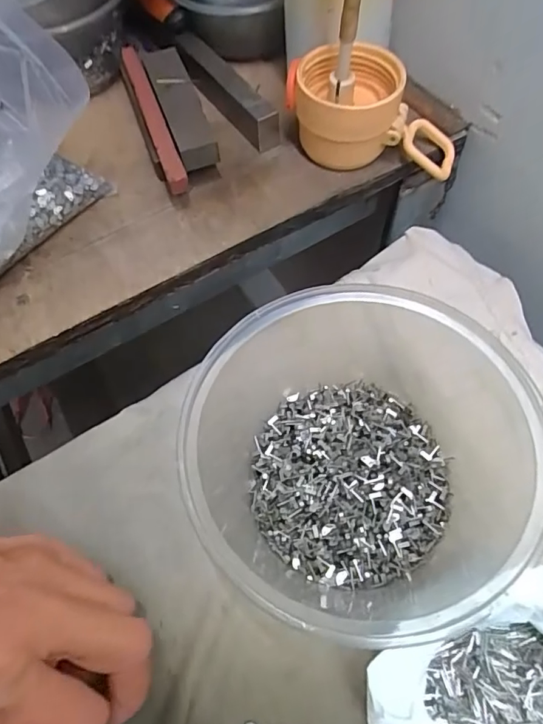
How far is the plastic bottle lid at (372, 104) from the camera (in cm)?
30.4
